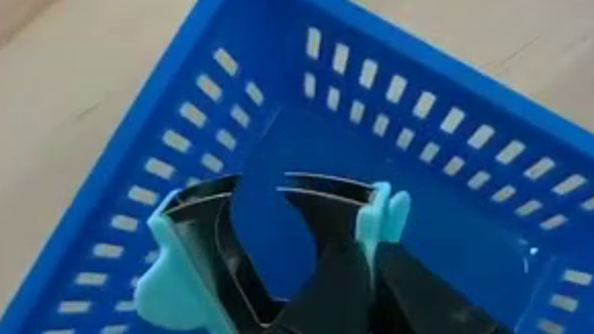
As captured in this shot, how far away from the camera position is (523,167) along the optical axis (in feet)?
0.586

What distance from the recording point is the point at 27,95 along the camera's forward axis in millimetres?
226

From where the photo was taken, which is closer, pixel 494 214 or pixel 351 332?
pixel 351 332

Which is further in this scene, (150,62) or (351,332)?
(150,62)

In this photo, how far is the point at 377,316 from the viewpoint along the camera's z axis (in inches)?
3.47

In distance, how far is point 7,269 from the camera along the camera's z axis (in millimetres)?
220

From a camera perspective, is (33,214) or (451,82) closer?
(451,82)

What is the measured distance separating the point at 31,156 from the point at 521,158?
0.513ft

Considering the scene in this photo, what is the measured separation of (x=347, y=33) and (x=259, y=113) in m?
0.053

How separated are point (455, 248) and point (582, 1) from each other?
0.096 meters

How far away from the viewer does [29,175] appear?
22.3 centimetres

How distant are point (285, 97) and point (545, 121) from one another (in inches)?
3.44

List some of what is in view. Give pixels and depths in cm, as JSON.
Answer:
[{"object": "teal stapler remover", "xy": [177, 279], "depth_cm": 14.2}, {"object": "blue basket", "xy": [506, 224], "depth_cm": 20.8}]

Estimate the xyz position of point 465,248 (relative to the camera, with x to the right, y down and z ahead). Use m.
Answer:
(0.053, 0.026, 0.208)

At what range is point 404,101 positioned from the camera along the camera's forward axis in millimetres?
182

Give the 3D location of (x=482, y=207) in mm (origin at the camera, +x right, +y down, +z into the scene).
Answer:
(59, 13, 209)

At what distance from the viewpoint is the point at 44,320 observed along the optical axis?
0.535 feet

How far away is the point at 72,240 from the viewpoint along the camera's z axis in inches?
6.12
